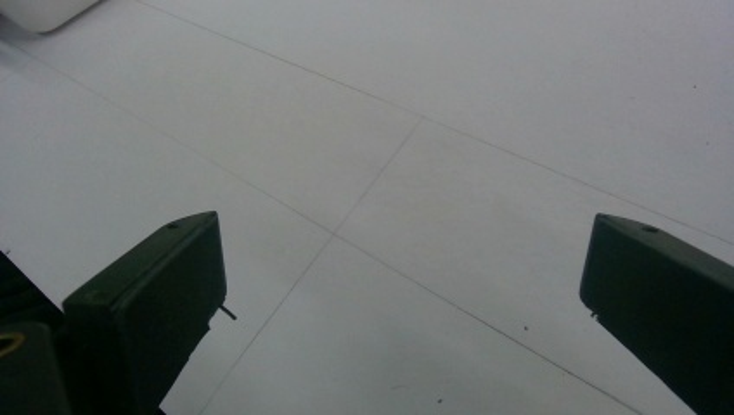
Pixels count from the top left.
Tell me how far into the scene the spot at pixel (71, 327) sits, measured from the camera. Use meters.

It's roughly 0.057m from the lens.

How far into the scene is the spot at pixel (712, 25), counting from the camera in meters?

Roughly 0.244m from the viewpoint.

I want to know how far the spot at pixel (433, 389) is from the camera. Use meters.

Its depth is about 0.159m.

